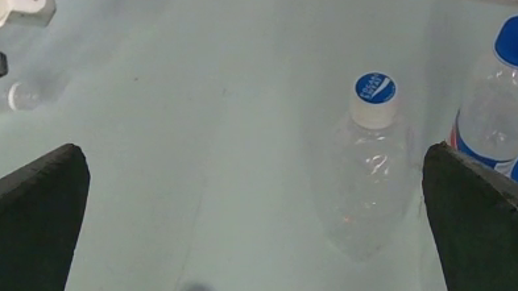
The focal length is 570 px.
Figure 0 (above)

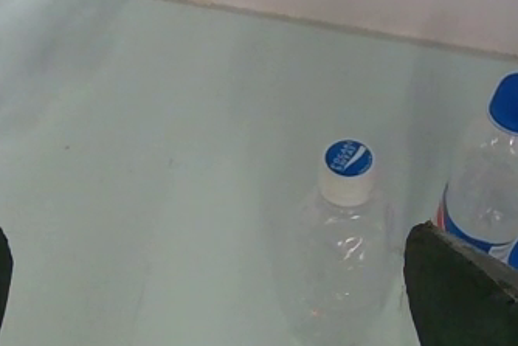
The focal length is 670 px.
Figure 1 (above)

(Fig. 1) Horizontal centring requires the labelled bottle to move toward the left.
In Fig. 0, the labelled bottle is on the right.
